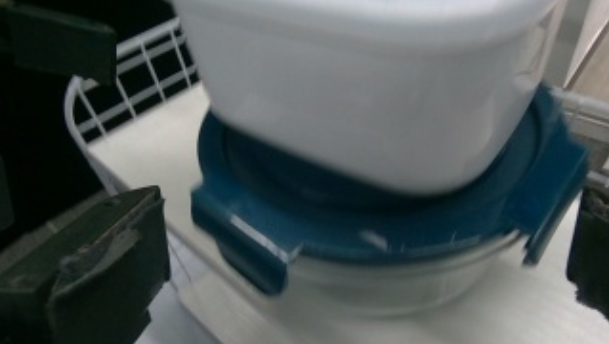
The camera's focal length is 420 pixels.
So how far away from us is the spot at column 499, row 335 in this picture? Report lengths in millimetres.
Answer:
163 mm
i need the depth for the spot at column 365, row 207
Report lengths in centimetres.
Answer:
13.6 cm
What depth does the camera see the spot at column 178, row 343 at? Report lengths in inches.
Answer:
15.7 in
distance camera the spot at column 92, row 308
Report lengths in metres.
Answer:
0.064 m
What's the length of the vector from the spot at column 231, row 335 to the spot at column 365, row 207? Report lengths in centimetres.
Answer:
29.3 cm
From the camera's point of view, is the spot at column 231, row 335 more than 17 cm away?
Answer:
Yes
